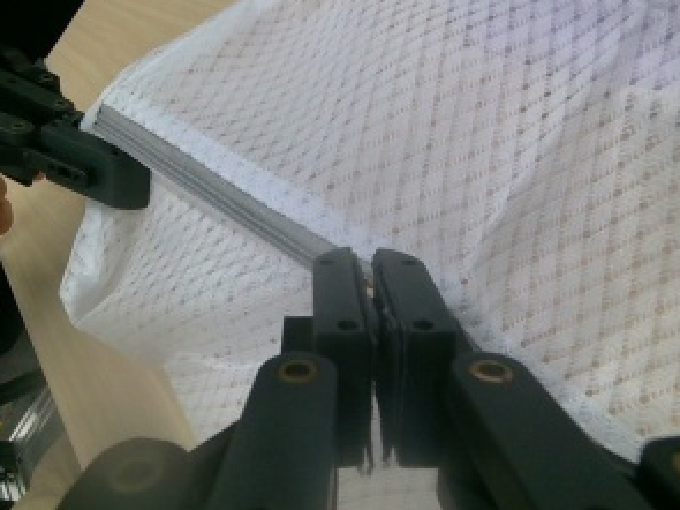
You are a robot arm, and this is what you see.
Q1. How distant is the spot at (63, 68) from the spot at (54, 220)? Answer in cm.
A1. Approximately 16.0 cm

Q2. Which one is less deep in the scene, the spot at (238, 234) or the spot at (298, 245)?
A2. The spot at (298, 245)

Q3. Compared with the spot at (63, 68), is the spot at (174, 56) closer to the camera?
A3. Yes

